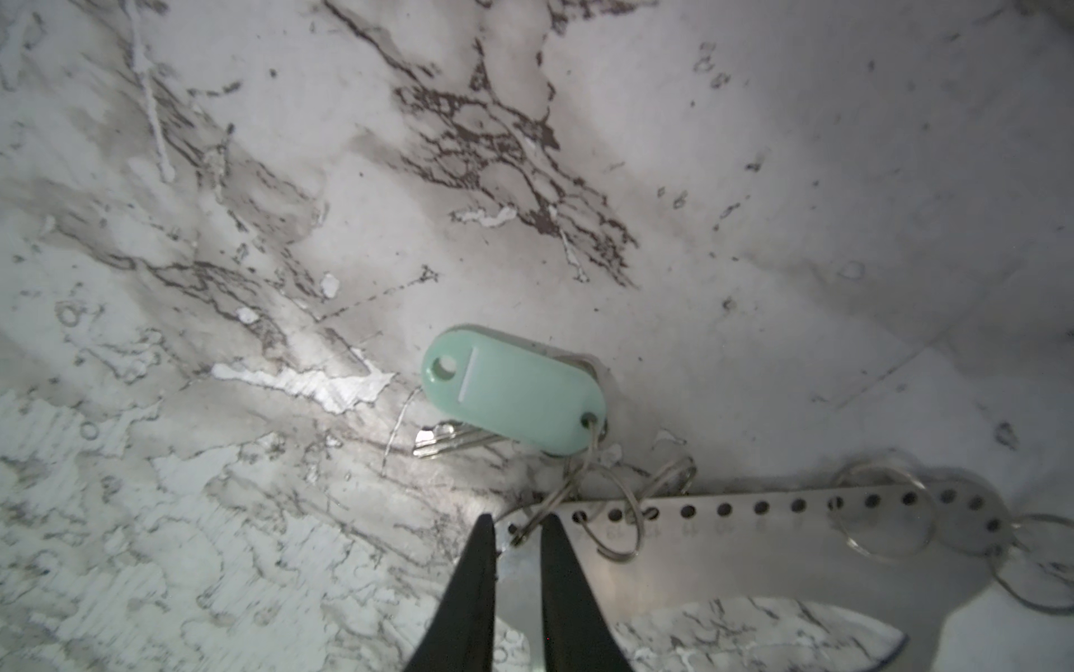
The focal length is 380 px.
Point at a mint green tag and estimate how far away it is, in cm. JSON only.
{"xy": [501, 388], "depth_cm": 9.9}
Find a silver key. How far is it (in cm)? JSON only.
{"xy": [449, 437], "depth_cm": 10.4}
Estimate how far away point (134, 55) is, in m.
0.09
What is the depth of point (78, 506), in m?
0.11
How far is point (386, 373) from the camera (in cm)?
10.1
